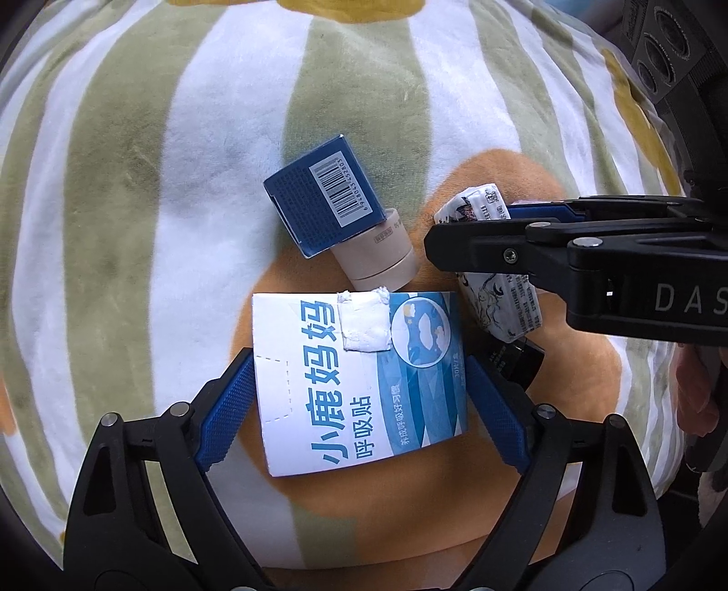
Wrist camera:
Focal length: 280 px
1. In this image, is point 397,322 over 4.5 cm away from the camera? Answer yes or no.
Yes.
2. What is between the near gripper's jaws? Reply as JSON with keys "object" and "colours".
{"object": "box", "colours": ["white", "blue"]}
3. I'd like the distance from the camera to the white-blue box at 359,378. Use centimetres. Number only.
9.5
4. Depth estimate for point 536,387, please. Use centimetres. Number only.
13.4
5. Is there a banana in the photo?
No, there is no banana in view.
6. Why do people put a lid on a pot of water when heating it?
A lid traps heat and steam, so the water boils faster.
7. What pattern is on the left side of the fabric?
Green and white stripes
